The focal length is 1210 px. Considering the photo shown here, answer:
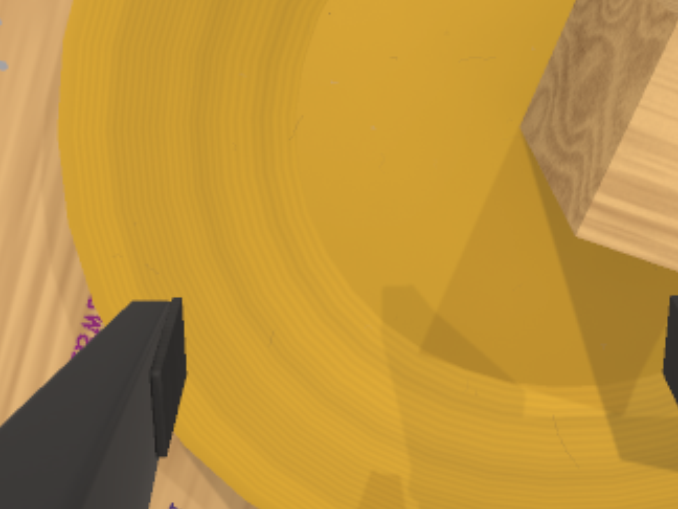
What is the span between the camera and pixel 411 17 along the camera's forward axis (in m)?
0.262

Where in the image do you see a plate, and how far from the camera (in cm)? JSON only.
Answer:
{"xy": [407, 40], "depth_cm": 26.4}

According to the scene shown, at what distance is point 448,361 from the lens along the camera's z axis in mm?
297

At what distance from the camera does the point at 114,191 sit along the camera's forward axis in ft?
0.852

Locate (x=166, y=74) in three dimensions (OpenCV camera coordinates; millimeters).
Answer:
(-37, -38, 255)

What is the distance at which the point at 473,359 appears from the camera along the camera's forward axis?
297 millimetres

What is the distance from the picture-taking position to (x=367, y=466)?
0.970 feet

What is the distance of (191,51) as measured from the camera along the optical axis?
0.255 meters

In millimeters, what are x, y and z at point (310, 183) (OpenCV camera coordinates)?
(-7, -16, 277)

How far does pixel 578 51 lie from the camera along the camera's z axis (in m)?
0.248

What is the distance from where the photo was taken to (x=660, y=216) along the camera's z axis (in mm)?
215
